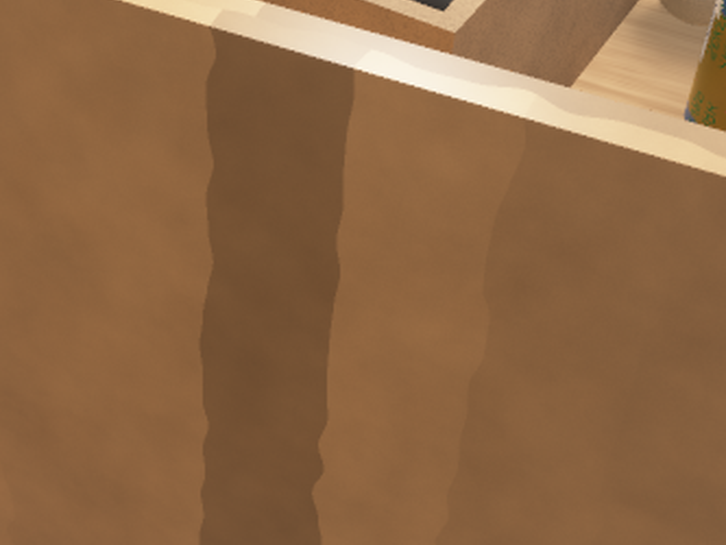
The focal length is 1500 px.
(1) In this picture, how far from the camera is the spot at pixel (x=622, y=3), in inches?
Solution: 40.3
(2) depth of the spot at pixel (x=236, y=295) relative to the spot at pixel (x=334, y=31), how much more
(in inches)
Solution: 3.0
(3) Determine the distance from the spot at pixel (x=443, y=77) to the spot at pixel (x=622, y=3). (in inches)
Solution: 23.2
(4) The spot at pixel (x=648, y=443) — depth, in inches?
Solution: 20.6
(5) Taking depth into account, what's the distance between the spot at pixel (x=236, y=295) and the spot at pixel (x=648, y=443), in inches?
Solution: 6.0
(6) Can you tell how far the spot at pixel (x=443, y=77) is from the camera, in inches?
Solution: 18.3
